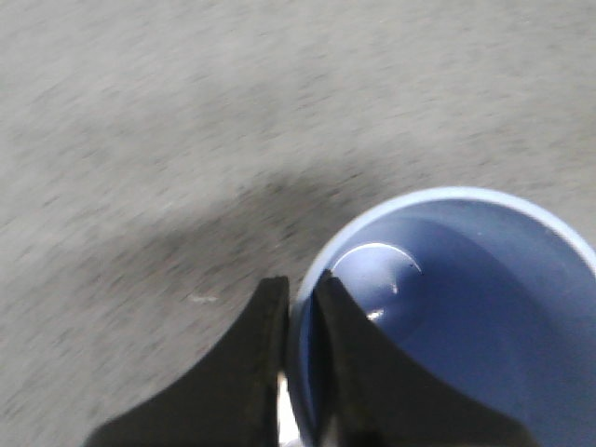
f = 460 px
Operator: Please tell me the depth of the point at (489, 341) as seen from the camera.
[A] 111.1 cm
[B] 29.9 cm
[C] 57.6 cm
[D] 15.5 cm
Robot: [D]
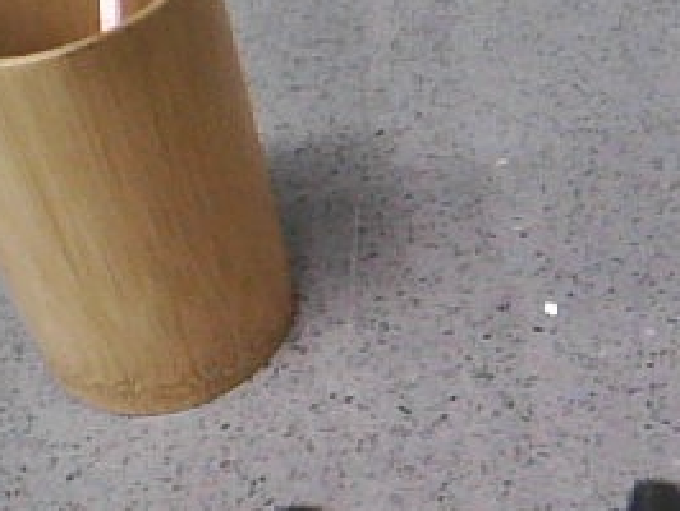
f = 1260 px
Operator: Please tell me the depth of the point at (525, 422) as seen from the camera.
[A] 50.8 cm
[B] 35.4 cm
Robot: [B]
